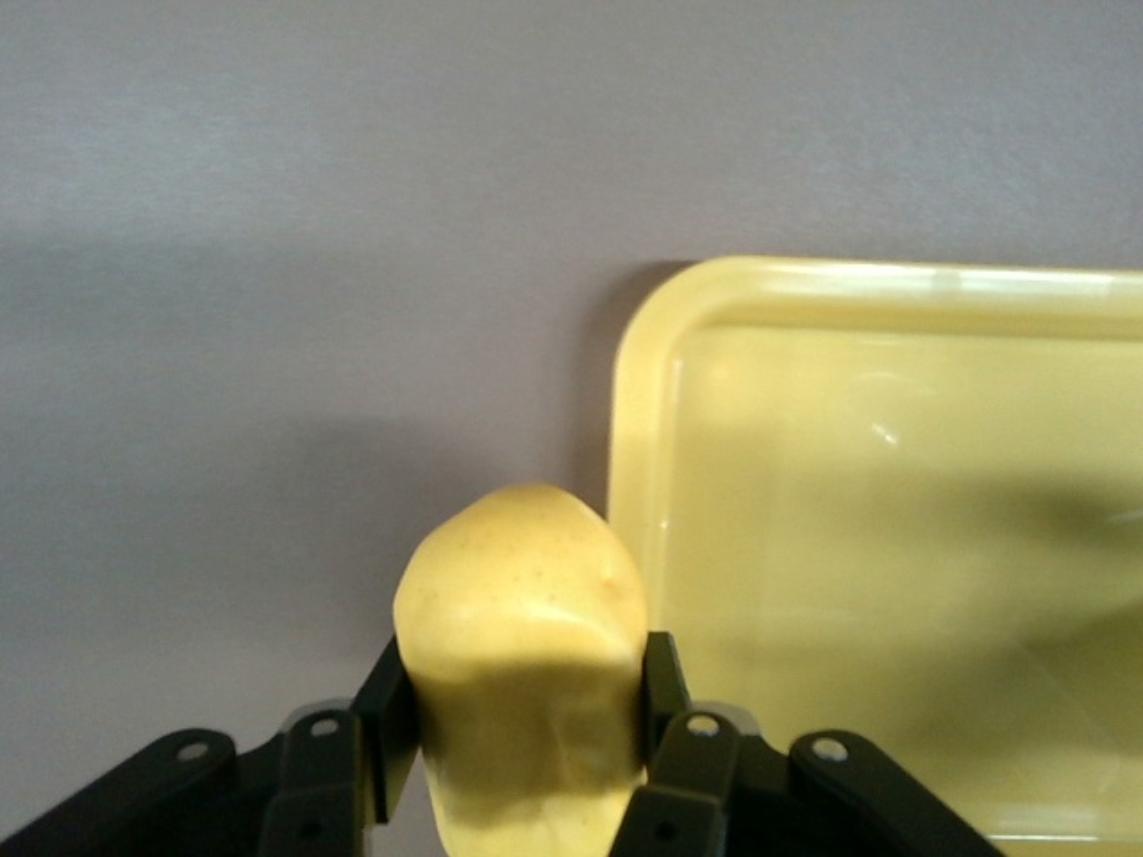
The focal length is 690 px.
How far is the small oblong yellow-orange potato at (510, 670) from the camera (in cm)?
13.1
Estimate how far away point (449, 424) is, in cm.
24.8
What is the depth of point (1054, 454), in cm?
24.7
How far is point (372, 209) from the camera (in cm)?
22.9
